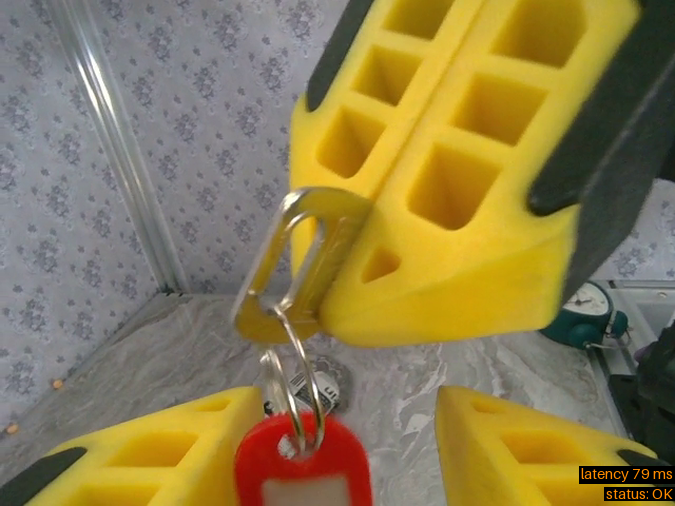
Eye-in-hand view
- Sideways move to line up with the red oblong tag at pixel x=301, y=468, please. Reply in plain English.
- To line the gripper up with the red oblong tag at pixel x=301, y=468, it needs to move 0.3 inches left.
